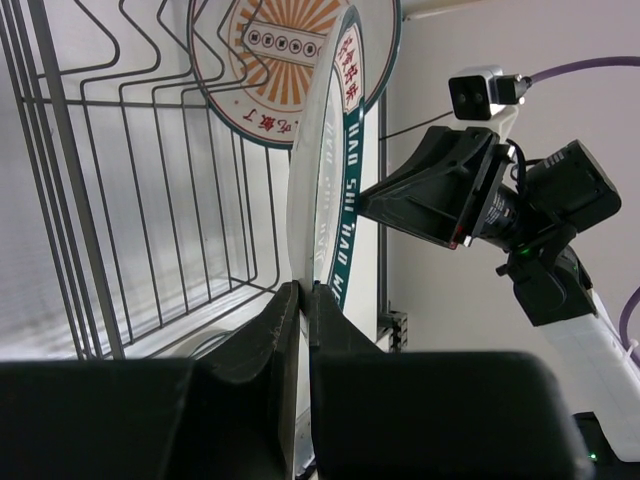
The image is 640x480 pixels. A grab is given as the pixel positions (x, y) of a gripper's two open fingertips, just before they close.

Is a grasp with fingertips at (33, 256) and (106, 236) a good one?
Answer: Yes

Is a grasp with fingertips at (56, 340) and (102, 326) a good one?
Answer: No

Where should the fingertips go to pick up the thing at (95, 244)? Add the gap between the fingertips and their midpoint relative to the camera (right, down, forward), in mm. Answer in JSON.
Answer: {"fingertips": [[30, 204], [89, 175]], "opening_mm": 45, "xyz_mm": [-182, -36, 270]}

